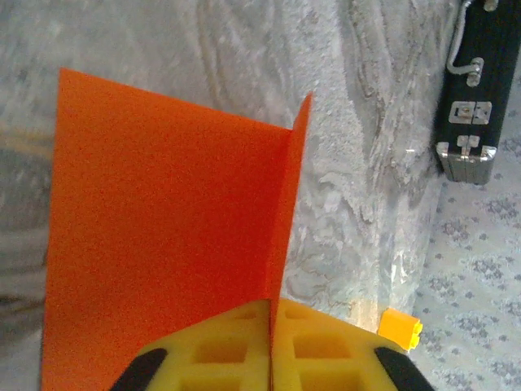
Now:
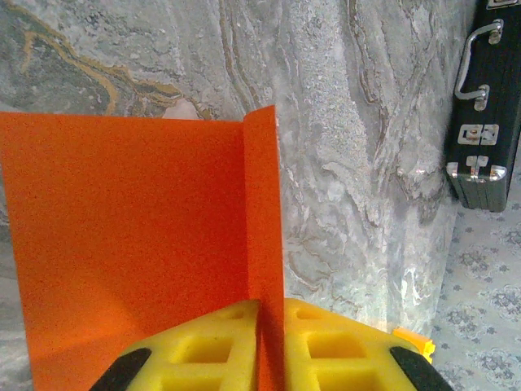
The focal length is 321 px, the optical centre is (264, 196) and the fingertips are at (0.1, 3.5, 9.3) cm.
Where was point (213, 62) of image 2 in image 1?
[193, 93]
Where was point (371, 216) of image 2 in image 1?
[366, 215]
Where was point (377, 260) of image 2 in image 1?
[370, 255]
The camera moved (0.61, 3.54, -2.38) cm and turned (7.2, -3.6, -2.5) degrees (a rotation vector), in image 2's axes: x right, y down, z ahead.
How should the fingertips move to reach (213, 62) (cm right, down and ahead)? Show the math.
Same point in image 1: (193, 93)
Lens distortion: small
With the camera's turn undone = (193, 93) rotated by (-7.2, 3.6, 2.5) degrees = (219, 134)
Shift in y = 134 − 62 = 72 px
Pixels from centre = 134 − 196 = -62 px
Depth = (focal length × move down − pixels from centre × move ahead) ÷ shift = (321 × 3.54 − (-62) × (-2.38)) ÷ 72 = (1136.34 − 147.56) ÷ 72 = 988.78 ÷ 72 = 13.7 cm
Right of the camera = (x − centre x) × depth ÷ focal length = (213 − 264) × 13.7 ÷ 321 = -2.2 cm
Down from the camera = (y − centre y) × depth ÷ focal length = (62 − 196) × 13.7 ÷ 321 = -5.7 cm
From the fingertips = (right, down, depth) − fingertips = (-2.2, -5.7, 13.7) − (0.1, 3.5, 9.3) = (-2.3, -9.2, 4.4) cm
Between the fingers? no
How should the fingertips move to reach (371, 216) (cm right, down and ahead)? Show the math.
Same point in image 1: (366, 215)
Lens distortion: small
With the camera's turn undone = (366, 215) rotated by (-7.2, 3.6, 2.5) degrees = (389, 262)
Shift in y = 262 − 216 = 46 px
Pixels from centre = 262 − 196 = 66 px
Depth = (focal length × move down − pixels from centre × move ahead) ÷ shift = (321 × 3.54 − 66 × (-2.38)) ÷ 46 = (1136.34 − (-157.08)) ÷ 46 = 1293.42 ÷ 46 = 28.1 cm
Right of the camera = (x − centre x) × depth ÷ focal length = (371 − 264) × 28.1 ÷ 321 = 9.4 cm
Down from the camera = (y − centre y) × depth ÷ focal length = (216 − 196) × 28.1 ÷ 321 = 1.8 cm
From the fingertips = (right, down, depth) − fingertips = (9.4, 1.8, 28.1) − (0.1, 3.5, 9.3) = (9.3, -1.7, 18.8) cm
Between the fingers? no
